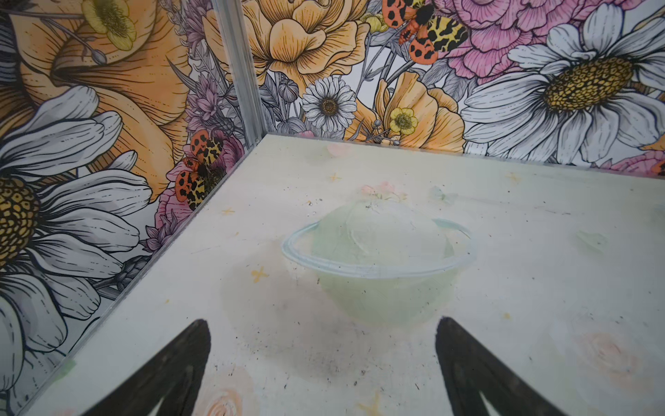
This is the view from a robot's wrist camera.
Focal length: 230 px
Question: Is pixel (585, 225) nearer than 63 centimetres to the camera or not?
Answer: Yes

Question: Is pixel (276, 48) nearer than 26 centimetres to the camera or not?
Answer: No

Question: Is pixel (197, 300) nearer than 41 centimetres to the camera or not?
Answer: Yes

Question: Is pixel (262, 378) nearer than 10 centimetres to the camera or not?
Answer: No

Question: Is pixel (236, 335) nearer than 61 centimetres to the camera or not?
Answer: Yes

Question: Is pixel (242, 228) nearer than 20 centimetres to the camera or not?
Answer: No

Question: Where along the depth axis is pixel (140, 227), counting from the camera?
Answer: It's roughly 36.4 centimetres from the lens.

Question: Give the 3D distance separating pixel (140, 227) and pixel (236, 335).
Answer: About 23.8 centimetres, straight-line.

